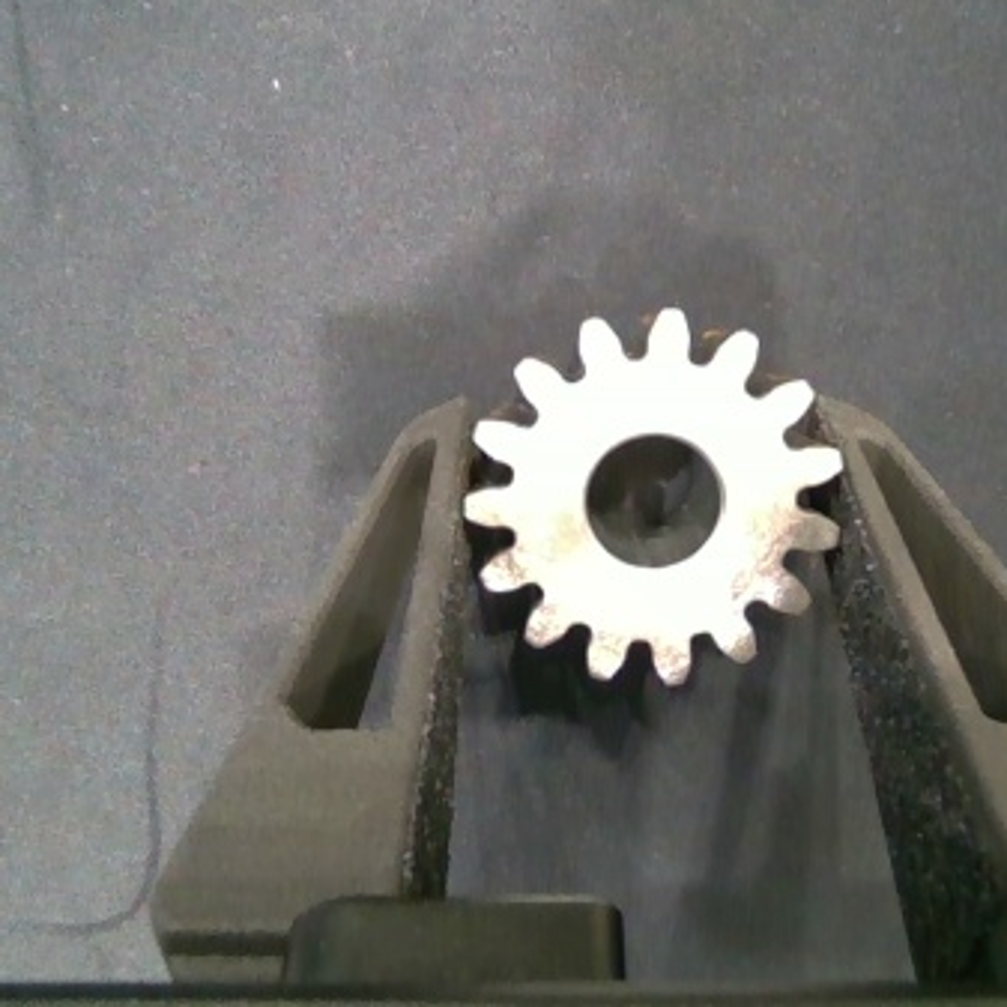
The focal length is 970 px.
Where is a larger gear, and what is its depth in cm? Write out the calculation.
Pixel: (649, 398)
Edges: (642, 641), (670, 308)
Apparent size = sqrt((670 - 642)**2 + (641 - 308)**2) = 334 px
True size ~ 3.8 cm
Depth = focal length * true size / apparent size = 970 * 3.8 / 334 = 11.0 cm
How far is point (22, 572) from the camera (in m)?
0.135
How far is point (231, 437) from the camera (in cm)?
13.2
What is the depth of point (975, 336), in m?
0.130
